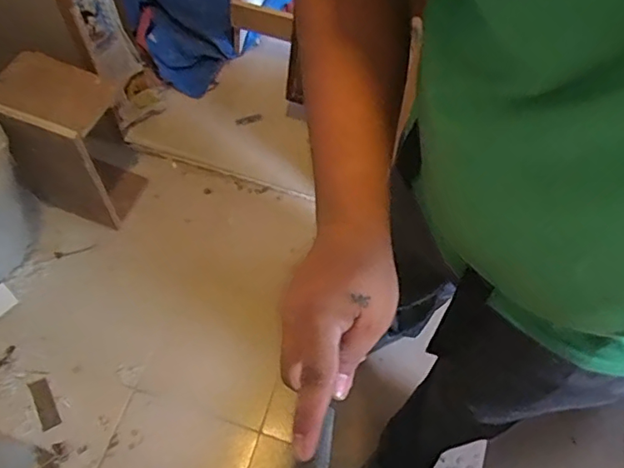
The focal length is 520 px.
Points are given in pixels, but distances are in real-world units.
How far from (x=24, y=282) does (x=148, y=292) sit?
1.028 ft

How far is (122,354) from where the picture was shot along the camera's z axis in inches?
48.43

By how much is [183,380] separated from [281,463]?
0.954 feet

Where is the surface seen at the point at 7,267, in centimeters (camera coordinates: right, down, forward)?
(-77.4, 8.5, 130.0)

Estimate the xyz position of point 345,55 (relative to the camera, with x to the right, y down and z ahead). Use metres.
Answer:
(0.023, -0.126, 0.370)

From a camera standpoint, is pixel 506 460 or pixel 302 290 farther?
pixel 506 460

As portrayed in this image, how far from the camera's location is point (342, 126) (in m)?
0.378

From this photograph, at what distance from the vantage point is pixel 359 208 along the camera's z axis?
0.373 meters

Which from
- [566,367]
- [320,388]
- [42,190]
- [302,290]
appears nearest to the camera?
[320,388]

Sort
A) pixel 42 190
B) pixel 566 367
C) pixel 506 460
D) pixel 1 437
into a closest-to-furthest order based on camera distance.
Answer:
pixel 566 367 < pixel 506 460 < pixel 1 437 < pixel 42 190

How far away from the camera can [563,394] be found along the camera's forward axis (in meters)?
0.575

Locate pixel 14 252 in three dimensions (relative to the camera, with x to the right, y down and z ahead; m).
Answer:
(-0.753, 0.047, 1.297)

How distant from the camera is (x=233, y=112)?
1541mm

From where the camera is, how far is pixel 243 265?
1367 millimetres

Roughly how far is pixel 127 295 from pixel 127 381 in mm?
220

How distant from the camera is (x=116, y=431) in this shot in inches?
45.18

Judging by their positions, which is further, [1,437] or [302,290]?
[1,437]

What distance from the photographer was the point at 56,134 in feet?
3.385

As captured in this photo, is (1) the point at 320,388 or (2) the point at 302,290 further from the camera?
(2) the point at 302,290

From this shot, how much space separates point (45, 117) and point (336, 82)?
876mm

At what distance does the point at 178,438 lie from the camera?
3.786 feet

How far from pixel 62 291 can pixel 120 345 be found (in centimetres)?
21.8

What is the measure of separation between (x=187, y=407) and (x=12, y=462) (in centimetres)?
37.3
